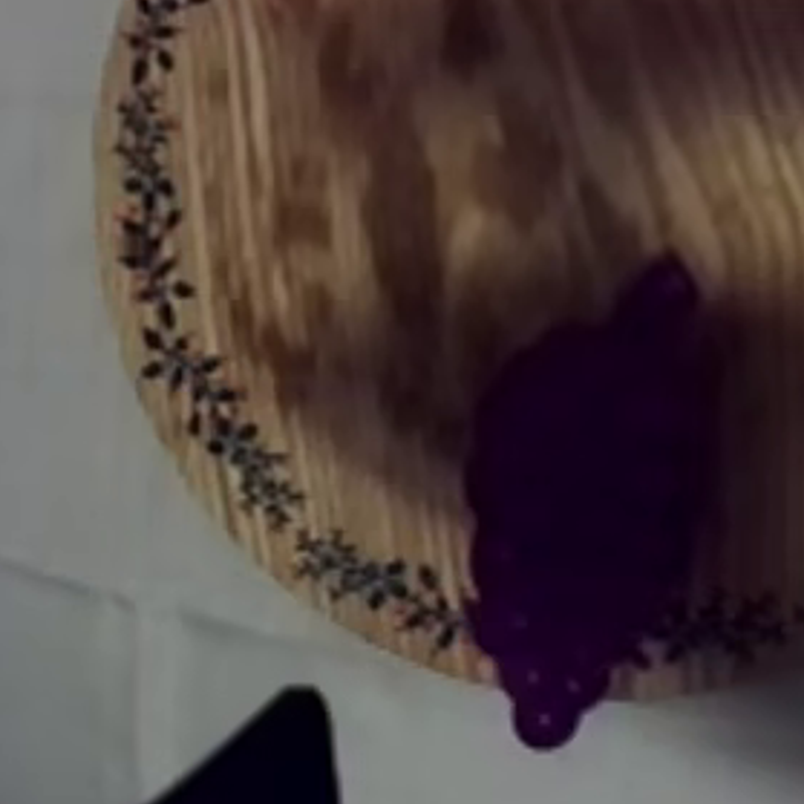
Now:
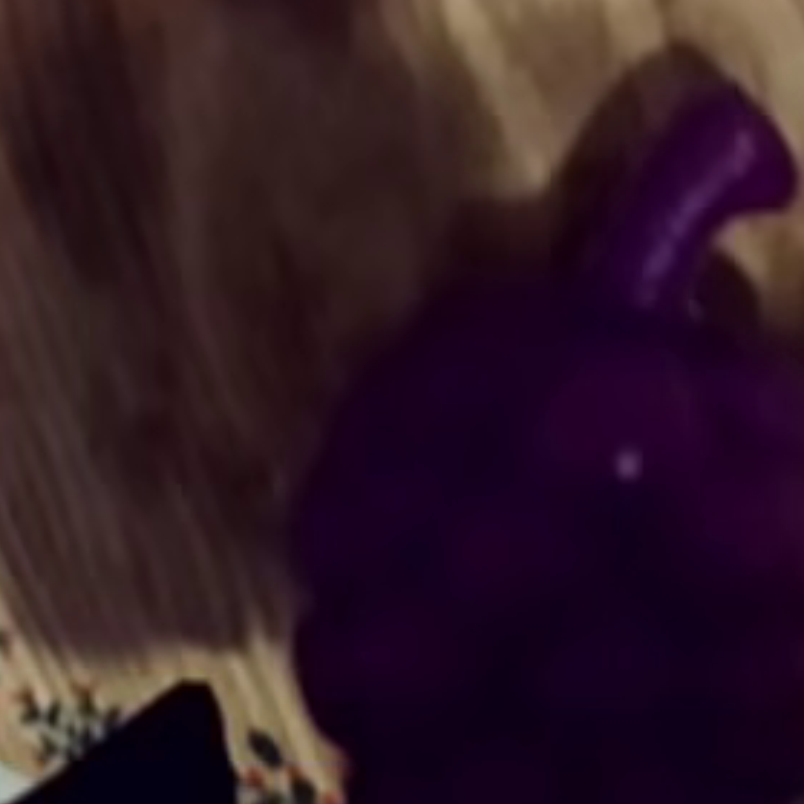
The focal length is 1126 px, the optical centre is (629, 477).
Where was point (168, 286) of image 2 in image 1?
[436, 329]
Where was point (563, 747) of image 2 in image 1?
[570, 496]
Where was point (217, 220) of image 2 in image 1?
[464, 302]
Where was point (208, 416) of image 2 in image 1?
[442, 393]
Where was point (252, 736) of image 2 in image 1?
[422, 569]
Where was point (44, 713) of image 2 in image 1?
[310, 544]
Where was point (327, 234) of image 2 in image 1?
[511, 315]
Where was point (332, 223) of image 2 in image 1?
[515, 310]
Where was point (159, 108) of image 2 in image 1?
[447, 248]
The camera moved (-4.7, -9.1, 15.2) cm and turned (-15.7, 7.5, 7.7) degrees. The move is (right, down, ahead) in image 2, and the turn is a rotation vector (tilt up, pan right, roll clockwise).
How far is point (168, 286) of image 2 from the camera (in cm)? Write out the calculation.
Match in image 1: (436, 329)
Lens distortion: too large to triangulate
Estimated depth: about 13.6 cm
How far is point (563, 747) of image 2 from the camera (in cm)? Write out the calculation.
Match in image 1: (570, 496)
Lens distortion: small
Without the rotation = (570, 496) rotated by (15.7, -7.5, -7.7) degrees = (397, 198)
Shift in y = 198 - 747 = -549 px
Pixels from centre = 198 - 477 = -279 px
Depth = (focal length * move down - pixels from centre * move ahead) / shift = (1126 * (-9.1) - (-279) * 15.2) / (-549) = (-10246.6 - (-4240.8)) / (-549) = -6005.8 / (-549) = 10.9 cm
